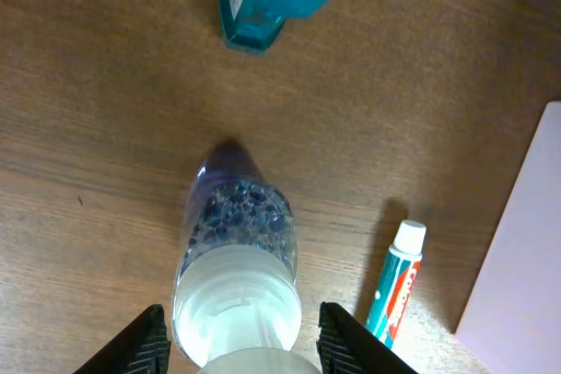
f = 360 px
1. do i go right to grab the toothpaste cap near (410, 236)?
yes
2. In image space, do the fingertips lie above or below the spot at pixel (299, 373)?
above
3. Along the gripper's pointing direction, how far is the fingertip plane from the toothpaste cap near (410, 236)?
around 13 cm
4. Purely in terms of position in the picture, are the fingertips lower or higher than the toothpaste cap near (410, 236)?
lower
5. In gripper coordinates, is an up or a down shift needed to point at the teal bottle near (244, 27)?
up
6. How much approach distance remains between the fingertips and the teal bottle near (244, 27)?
around 11 cm
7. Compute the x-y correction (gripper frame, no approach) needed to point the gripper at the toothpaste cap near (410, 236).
right 11 cm; down 6 cm
